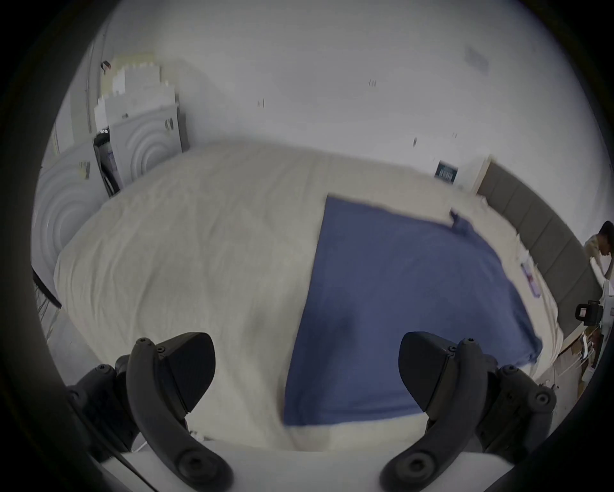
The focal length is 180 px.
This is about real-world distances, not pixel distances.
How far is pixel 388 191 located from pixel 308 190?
31.6 cm

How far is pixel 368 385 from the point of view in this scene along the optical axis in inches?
7.82

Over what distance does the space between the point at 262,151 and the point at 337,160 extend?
0.39 m

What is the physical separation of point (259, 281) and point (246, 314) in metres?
0.06

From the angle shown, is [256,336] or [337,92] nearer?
[256,336]

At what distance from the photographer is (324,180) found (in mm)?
617

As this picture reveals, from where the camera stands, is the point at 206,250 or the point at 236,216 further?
the point at 236,216

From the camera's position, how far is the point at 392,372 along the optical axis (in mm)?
211

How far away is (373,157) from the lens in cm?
101.0

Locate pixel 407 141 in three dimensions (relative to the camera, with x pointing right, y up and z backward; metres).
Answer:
(0.616, 0.652, -0.890)

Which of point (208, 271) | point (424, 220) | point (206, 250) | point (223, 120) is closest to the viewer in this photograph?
point (208, 271)

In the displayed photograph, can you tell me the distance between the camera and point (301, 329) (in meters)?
0.26

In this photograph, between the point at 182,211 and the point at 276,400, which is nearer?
the point at 276,400

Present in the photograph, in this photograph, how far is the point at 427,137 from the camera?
836 mm

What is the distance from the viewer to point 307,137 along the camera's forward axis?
3.268ft

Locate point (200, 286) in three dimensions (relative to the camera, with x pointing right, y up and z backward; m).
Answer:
(-0.190, -0.071, -0.281)

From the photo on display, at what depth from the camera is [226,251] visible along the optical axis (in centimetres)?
34.4

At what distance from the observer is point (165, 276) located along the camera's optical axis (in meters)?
0.28

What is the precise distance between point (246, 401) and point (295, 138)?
1212 mm

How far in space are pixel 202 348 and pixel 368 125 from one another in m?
1.19

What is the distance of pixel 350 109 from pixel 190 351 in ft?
3.88

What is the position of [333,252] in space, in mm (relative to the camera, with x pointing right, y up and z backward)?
(52, -12, -370)

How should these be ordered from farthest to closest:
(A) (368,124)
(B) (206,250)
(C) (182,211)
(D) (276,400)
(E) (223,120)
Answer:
(E) (223,120) → (A) (368,124) → (C) (182,211) → (B) (206,250) → (D) (276,400)
